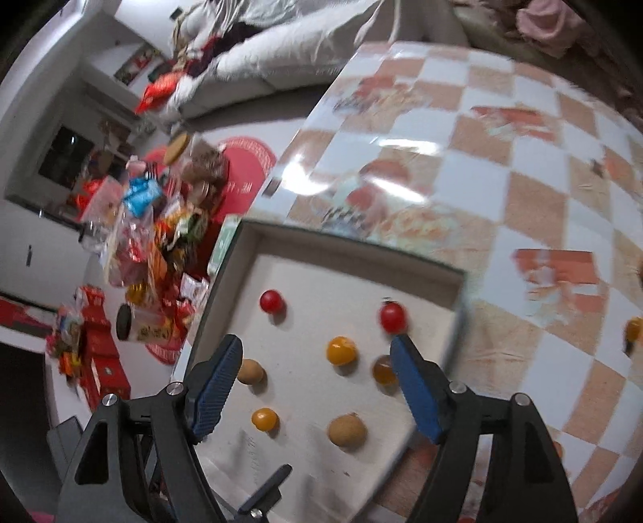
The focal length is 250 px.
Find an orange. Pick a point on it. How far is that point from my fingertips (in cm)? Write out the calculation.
Where the fingertips would meet: at (317, 343), depth ≈ 12.9 cm
Orange: at (340, 351), depth ≈ 17.1 cm
Ahead = object depth - fingertip depth = 17.1 - 12.9 = 4.2 cm
Right of the fingertips ≈ 1.7 cm
Down from the fingertips ≈ 1.8 cm
Total distance = √(ahead² + right² + down²) = √(4.2² + 1.7² + 1.8²) = 4.9 cm
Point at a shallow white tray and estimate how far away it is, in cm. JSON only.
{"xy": [333, 282], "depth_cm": 20.8}
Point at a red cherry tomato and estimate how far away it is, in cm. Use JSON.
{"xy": [392, 313], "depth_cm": 16.3}
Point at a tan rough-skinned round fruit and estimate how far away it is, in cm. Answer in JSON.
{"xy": [347, 431], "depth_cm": 14.7}
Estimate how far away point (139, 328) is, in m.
0.481
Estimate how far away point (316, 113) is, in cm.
28.7
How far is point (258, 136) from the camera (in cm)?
125.9
